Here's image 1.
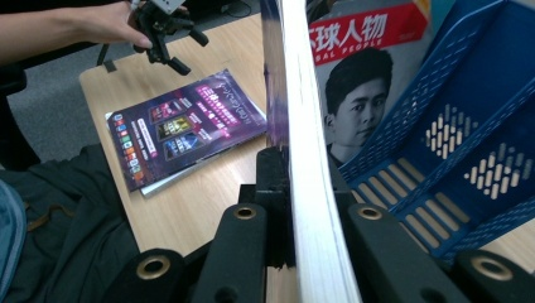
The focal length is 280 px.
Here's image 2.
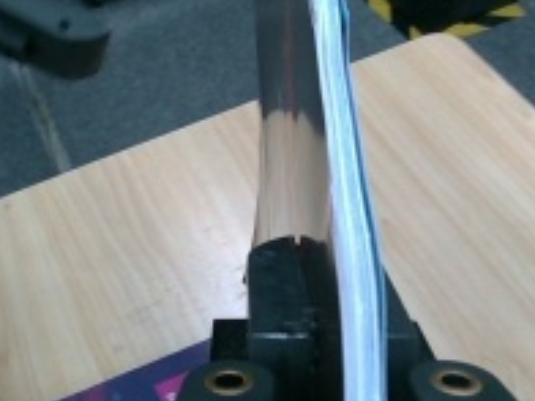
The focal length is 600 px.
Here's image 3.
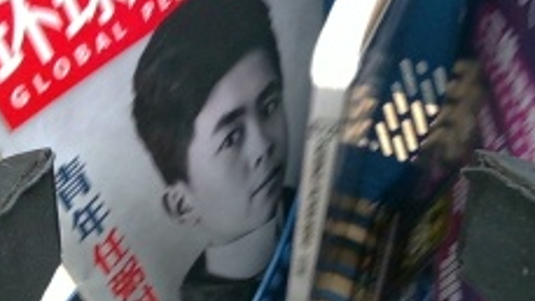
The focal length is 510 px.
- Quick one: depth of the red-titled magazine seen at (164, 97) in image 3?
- roughly 22.4cm
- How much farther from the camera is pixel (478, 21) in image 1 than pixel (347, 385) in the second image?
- 21.4cm
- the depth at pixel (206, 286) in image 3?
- roughly 27.2cm
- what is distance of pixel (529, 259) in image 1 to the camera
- roughly 39.4cm
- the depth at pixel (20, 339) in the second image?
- roughly 39.7cm
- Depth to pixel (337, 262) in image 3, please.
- roughly 38.1cm
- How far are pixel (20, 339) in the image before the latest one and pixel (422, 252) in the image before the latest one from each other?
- roughly 29.2cm
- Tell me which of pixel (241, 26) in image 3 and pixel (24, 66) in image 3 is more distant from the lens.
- pixel (241, 26) in image 3
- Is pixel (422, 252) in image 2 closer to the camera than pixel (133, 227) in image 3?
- no
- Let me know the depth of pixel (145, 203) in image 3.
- roughly 22.8cm
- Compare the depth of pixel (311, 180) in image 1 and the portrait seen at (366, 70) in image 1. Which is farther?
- the portrait seen at (366, 70) in image 1
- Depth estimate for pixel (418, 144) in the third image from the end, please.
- roughly 45.5cm
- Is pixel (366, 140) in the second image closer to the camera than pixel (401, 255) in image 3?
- no
